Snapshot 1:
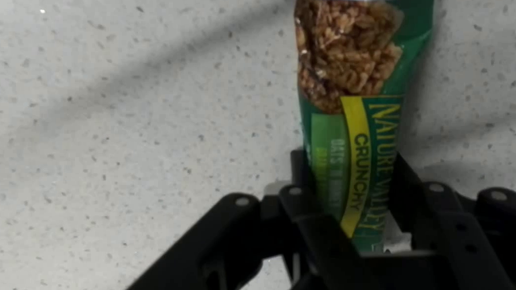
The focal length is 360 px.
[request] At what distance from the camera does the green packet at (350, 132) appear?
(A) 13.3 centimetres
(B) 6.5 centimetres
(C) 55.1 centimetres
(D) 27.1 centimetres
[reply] A
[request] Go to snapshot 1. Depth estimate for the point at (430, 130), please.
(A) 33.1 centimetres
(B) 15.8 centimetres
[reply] B
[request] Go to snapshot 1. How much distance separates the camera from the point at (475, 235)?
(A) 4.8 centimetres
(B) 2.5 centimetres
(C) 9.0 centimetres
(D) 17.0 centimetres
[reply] C
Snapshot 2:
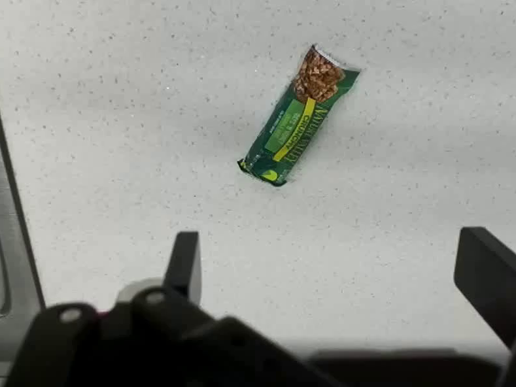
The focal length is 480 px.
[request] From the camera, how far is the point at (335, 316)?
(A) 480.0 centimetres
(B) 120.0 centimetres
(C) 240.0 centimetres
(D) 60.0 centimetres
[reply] D
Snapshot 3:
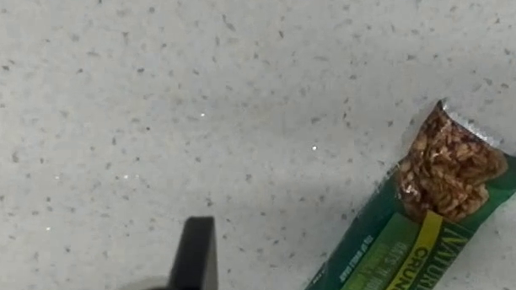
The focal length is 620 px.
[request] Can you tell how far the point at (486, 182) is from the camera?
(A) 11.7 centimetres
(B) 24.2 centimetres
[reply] B
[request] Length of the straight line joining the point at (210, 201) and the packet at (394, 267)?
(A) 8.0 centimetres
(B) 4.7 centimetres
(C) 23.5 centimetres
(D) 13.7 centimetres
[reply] A
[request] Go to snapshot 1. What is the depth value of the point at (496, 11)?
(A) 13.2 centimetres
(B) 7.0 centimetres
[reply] A
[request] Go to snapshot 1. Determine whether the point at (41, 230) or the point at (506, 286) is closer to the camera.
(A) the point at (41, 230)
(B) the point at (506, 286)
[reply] B
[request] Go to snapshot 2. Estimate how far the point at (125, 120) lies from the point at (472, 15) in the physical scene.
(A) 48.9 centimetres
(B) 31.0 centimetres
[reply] B
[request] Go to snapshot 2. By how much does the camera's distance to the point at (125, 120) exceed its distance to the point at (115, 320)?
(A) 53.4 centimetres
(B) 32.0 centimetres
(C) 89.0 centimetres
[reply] B
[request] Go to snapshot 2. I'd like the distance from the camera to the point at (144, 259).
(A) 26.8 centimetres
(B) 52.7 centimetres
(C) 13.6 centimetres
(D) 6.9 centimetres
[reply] B
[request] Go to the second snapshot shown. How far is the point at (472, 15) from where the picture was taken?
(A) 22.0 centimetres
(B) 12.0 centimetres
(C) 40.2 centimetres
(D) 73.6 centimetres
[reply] C
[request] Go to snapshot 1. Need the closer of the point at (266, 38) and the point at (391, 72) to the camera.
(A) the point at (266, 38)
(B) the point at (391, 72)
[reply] B
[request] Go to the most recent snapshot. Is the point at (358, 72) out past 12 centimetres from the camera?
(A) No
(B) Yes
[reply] B
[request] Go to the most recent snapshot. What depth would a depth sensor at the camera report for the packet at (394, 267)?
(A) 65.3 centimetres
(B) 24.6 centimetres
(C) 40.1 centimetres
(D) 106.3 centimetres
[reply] B
